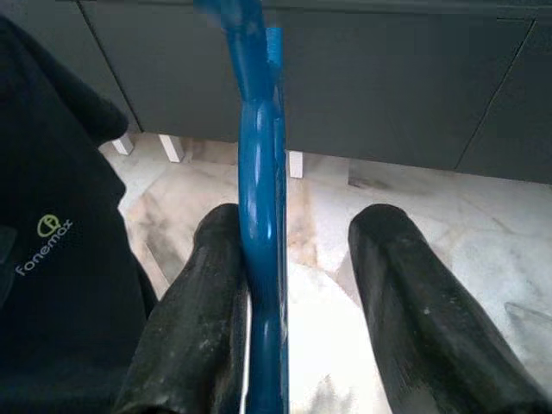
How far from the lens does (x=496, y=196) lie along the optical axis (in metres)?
0.917

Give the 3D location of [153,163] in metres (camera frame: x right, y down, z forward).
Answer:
(-0.380, -0.145, 1.064)

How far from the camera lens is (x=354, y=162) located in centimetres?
100.8

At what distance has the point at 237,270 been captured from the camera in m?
0.075

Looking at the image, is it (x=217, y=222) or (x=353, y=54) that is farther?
(x=353, y=54)

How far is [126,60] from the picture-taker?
665 mm

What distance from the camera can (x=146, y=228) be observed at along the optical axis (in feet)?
3.068

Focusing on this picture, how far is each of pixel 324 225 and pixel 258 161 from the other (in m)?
0.828

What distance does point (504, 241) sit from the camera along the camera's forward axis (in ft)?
2.765

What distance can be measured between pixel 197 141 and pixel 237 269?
1072 millimetres

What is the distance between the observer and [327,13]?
0.491 m

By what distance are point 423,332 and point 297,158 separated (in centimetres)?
85.4

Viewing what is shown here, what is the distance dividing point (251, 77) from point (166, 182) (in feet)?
3.251

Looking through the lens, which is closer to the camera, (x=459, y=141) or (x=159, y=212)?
(x=459, y=141)

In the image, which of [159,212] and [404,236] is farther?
[159,212]

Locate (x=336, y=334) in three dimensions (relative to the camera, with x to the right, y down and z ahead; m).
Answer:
(0.127, 0.266, 0.750)

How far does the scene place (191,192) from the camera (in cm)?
98.6

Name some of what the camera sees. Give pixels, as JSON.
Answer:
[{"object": "blue hanger", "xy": [260, 216]}]
